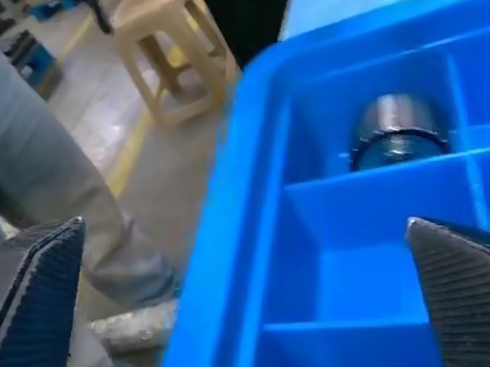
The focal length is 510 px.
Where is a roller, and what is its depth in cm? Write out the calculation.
Location: (400, 129)
Edges: (356, 136), (435, 120)
Apparent size = sqrt((435 - 356)**2 + (136 - 120)**2) = 81 px
True size ~ 2.4 cm
Depth = focal length * true size / apparent size = 510 * 2.4 / 81 = 15.1 cm
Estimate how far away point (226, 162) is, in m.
0.160
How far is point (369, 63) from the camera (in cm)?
16.6
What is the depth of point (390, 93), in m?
0.169
